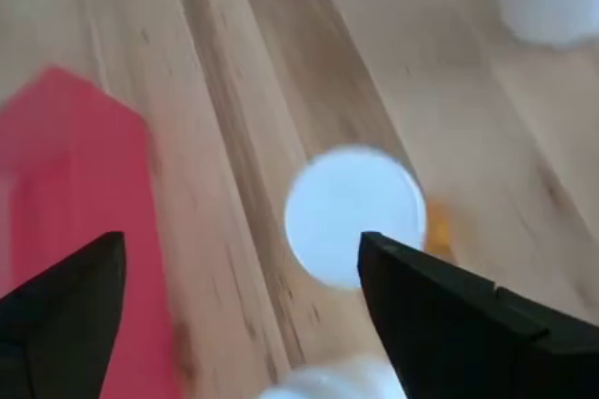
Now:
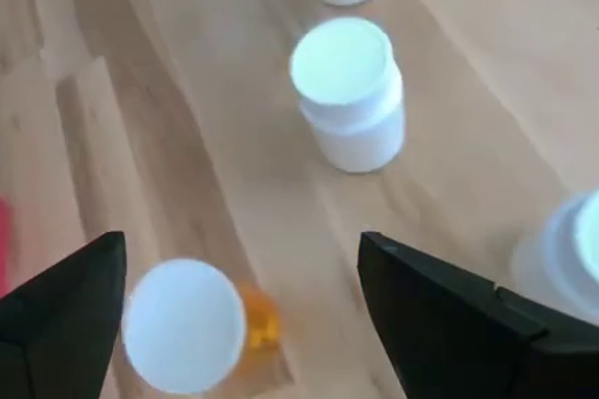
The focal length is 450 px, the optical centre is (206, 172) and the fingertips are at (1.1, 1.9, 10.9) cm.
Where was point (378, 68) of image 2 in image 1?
out of view
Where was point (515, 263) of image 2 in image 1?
out of view
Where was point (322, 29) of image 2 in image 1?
out of view
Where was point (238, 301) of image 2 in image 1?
[416, 190]
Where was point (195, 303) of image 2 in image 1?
[364, 194]
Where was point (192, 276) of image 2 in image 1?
[360, 166]
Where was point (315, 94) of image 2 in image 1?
out of view
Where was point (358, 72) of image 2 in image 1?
out of view
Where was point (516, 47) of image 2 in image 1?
out of view
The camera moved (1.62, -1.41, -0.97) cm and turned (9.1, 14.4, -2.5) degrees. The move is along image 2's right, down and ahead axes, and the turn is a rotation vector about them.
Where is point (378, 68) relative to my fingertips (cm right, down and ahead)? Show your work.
Match in image 1: out of view, so can't triangulate
Estimated depth ≈ 15.2 cm
Right of the camera = (x - centre x) × depth / focal length = (378 - 206) × 15.2 / 450 = 5.8 cm
Down from the camera = (y - centre y) × depth / focal length = (68 - 172) × 15.2 / 450 = -3.5 cm
Offset = (right, down, depth) - fingertips = (5.8, -3.5, 15.2) - (1.1, 1.9, 10.9) = (4.7, -5.4, 4.3) cm
Between the fingers? no
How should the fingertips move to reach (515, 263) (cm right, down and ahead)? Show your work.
Match in image 1: out of view, so can't triangulate
Estimated depth ≈ 17.2 cm
Right of the camera ≈ 12.0 cm
Down from the camera ≈ 3.5 cm
Offset = (right, down, depth) - fingertips = (12.0, 3.5, 17.2) - (1.1, 1.9, 10.9) = (10.9, 1.6, 6.3) cm
Between the fingers? no
